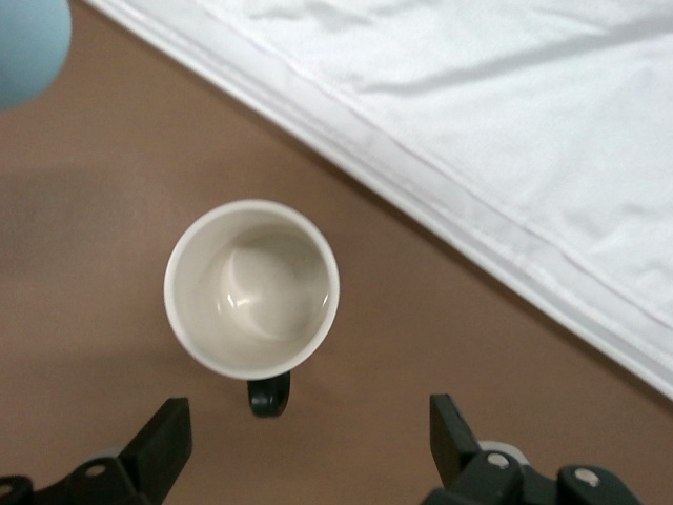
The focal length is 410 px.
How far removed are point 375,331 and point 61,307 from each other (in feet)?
0.717

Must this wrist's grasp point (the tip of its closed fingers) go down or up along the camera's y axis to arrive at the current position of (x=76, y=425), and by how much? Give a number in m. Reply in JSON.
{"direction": "down", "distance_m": 0.057}

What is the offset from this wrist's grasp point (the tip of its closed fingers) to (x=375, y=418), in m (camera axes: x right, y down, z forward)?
(0.036, 0.052, 0.113)

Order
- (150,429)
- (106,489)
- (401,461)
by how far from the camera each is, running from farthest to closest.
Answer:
(401,461), (150,429), (106,489)

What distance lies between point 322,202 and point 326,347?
99 millimetres

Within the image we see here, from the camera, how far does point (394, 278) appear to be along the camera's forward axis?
11.02 inches

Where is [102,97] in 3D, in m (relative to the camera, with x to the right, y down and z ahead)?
(-0.168, -0.111, 0.286)

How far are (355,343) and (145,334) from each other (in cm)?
14.4

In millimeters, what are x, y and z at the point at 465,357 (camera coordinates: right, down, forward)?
(87, 71, 279)

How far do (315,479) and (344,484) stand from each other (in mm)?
20

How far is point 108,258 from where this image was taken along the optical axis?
0.282 meters

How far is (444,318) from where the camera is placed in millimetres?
280

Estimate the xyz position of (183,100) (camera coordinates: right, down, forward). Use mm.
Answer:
(-109, -108, 284)

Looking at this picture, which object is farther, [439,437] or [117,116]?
[117,116]

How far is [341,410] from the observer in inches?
10.89

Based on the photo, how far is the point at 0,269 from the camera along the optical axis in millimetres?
282

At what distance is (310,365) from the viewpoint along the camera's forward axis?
0.909 feet

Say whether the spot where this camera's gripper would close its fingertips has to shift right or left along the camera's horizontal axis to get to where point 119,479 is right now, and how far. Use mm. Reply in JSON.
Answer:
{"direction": "left", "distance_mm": 43}

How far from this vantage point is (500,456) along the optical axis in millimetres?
106

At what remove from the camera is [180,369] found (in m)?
0.276

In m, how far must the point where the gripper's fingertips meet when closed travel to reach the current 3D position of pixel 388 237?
0.142

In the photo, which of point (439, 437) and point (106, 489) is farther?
point (439, 437)

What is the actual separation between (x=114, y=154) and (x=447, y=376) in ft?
0.919

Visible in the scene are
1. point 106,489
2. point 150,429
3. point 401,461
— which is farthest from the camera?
point 401,461

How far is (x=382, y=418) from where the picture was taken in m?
0.277

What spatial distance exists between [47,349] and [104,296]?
53 mm

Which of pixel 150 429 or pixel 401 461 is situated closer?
pixel 150 429
